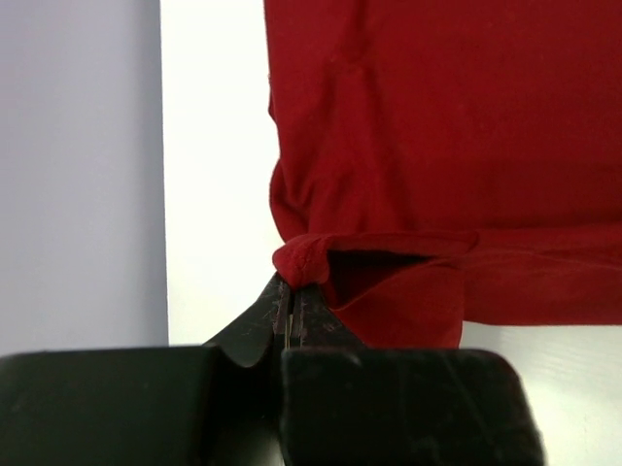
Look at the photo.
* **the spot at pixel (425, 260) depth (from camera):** 9 inches
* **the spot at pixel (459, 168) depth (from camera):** 10 inches
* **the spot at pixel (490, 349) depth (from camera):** 10 inches
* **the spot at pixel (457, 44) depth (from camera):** 10 inches
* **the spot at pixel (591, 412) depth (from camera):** 9 inches
